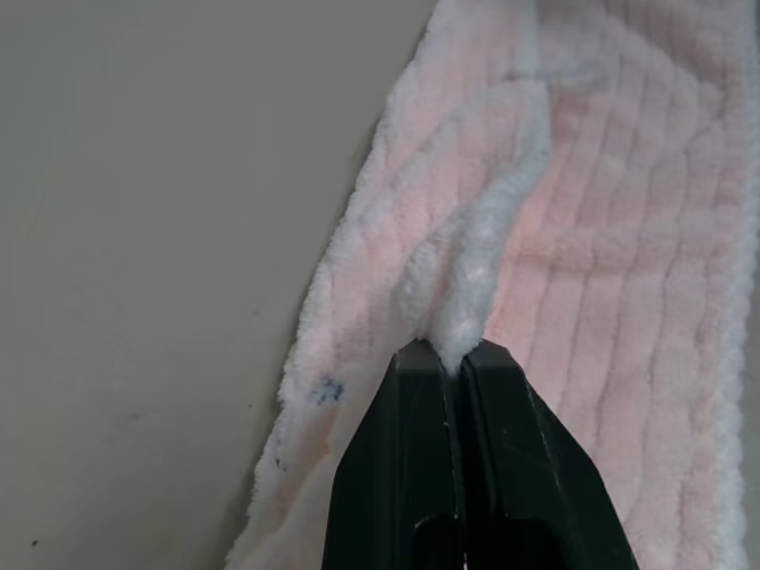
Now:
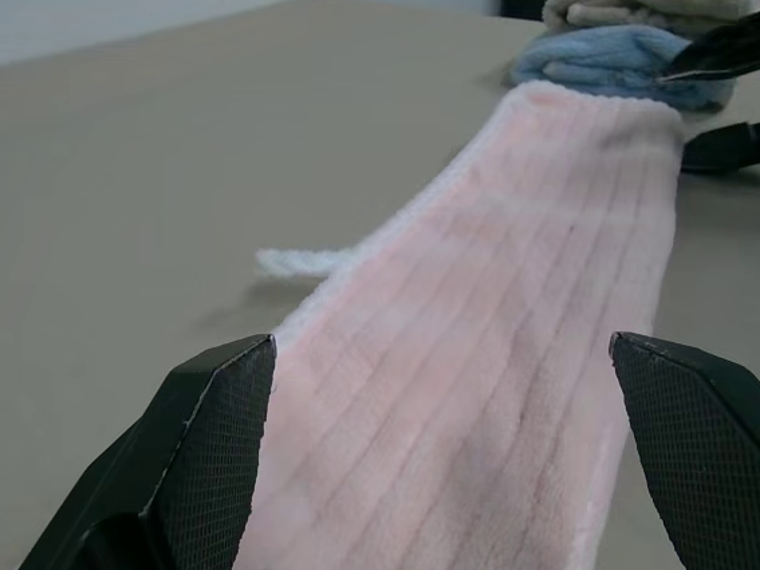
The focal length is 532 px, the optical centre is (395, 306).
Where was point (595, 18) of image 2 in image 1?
out of view
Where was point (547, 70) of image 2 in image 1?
out of view
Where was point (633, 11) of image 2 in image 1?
out of view
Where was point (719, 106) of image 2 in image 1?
out of view
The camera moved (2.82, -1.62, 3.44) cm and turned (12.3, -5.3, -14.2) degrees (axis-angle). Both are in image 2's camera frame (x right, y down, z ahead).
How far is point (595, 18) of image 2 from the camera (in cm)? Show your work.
Same point in image 1: out of view, so can't triangulate
Estimated depth ≈ 42.2 cm
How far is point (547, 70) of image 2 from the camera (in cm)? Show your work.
Same point in image 1: out of view, so can't triangulate
Estimated depth ≈ 42.8 cm
